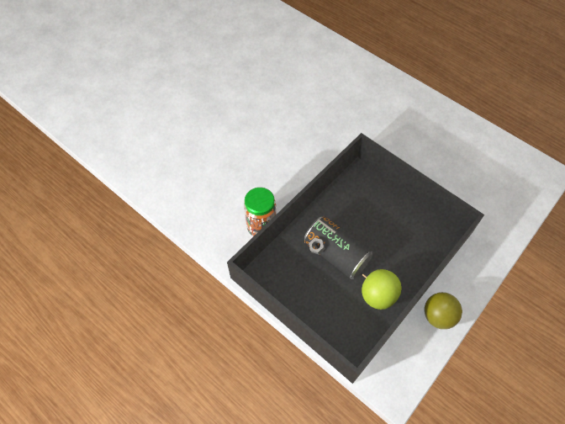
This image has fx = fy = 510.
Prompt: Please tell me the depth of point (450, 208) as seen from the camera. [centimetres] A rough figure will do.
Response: 103 centimeters

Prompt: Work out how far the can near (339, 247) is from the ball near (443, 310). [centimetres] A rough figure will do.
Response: 22 centimeters

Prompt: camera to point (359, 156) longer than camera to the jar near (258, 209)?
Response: yes

